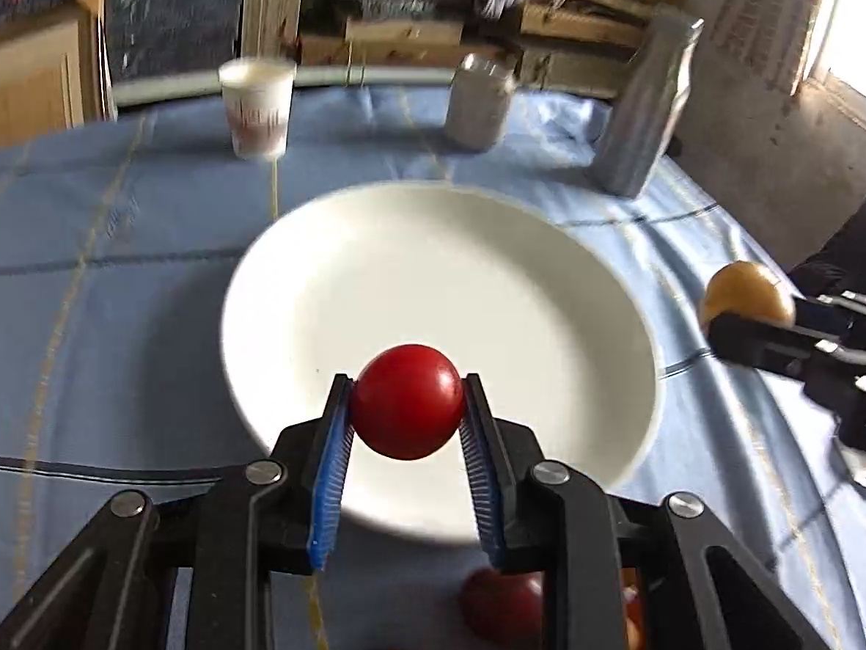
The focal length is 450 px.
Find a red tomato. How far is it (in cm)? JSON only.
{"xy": [408, 401], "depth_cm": 10.3}
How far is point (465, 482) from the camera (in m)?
0.20
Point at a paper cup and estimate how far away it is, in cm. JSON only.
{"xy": [256, 108], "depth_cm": 36.6}
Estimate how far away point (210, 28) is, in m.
1.02
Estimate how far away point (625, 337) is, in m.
0.27
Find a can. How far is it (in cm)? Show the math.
Position in the image: (478, 103)
Edge pixels: (449, 95), (508, 112)
Apparent size = √((508 − 449)² + (112 − 95)²) = 61 px
Real size ≈ 6.3 cm
Distance from the camera = focal length × real size ÷ apparent size = 450 × 6.3 ÷ 61 = 46.5 cm
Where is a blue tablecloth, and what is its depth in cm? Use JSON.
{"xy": [67, 249], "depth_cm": 29.0}
